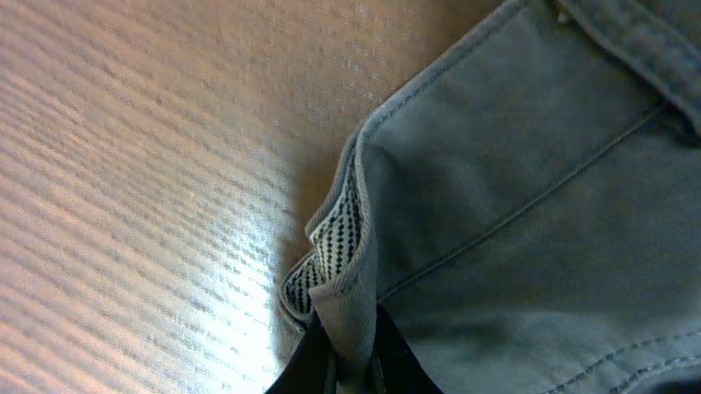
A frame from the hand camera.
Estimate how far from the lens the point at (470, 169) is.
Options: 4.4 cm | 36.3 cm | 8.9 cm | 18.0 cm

8.9 cm

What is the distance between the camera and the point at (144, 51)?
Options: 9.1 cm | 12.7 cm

9.1 cm

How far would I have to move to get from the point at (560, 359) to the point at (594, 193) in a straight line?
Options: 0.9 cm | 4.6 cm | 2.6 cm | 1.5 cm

4.6 cm

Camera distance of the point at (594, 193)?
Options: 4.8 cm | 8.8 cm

8.8 cm

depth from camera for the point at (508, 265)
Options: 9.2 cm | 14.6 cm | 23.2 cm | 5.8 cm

9.2 cm

